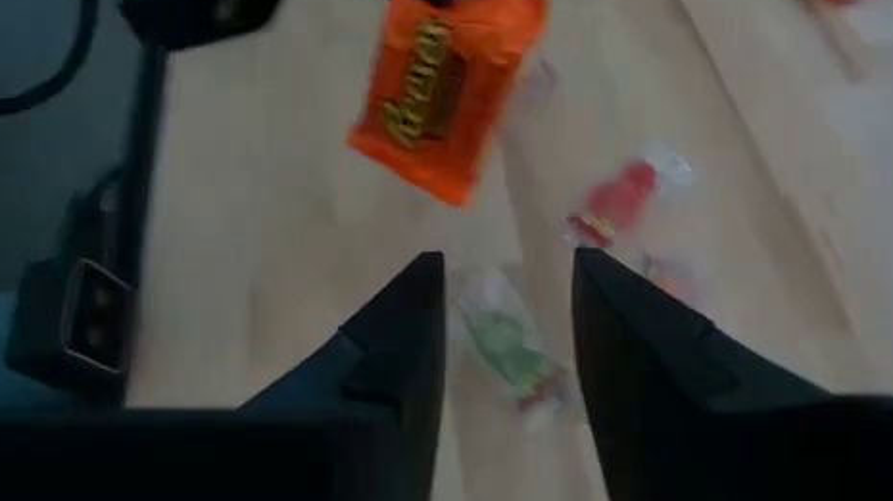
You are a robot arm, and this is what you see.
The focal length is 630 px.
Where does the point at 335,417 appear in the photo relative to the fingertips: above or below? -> Below
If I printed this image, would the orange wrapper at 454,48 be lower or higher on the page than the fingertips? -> Higher
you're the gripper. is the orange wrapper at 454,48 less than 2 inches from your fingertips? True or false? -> False
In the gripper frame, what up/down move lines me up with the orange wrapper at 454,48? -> 0.9 inches up
